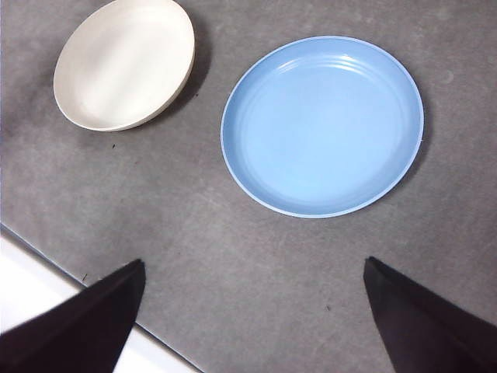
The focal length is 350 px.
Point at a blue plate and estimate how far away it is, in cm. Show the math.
Pixel: (324, 125)
Endpoints: (220, 127), (423, 127)
Size in the image = 423 - 220 = 203 px
Actual size ≈ 20.0 cm
Depth = focal length × actual size / size in the image = 350 × 20.0 / 203 = 34.5 cm
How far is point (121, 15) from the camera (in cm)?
48.3
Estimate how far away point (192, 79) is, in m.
0.438
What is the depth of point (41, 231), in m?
0.424
